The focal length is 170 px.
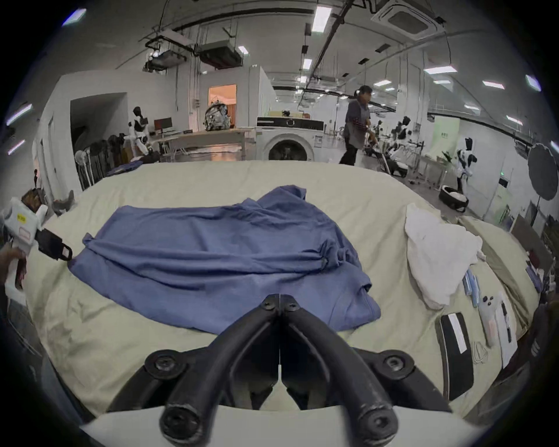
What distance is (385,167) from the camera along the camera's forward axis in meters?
3.287

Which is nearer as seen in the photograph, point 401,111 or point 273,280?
point 273,280

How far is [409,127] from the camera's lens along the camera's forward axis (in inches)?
105.27

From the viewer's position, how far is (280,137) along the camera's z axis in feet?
4.236

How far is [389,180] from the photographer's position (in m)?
0.774

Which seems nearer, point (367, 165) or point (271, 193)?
point (271, 193)

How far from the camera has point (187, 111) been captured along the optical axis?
4313mm

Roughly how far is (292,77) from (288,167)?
768.7 cm

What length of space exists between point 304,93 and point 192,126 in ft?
15.880

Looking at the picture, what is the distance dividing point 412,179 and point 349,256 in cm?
464.2

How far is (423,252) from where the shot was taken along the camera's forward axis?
10.23 inches

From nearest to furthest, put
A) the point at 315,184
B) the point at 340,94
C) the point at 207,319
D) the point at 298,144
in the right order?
the point at 207,319 < the point at 315,184 < the point at 298,144 < the point at 340,94

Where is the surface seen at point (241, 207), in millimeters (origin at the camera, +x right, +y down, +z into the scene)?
(-85, -36, 364)

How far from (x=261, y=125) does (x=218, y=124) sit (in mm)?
369

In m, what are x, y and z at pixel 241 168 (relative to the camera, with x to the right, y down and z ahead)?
(-0.176, -0.257, 0.735)

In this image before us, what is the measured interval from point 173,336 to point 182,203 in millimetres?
377

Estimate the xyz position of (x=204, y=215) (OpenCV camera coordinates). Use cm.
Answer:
(-17.8, -2.0, 37.0)

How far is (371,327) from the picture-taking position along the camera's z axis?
177 millimetres

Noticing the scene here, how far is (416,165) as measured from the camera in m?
4.106

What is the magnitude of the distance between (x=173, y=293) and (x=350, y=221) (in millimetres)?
405

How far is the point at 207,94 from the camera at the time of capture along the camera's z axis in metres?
4.594

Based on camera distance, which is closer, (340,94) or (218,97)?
(218,97)

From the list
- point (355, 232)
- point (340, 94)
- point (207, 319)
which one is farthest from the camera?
point (340, 94)
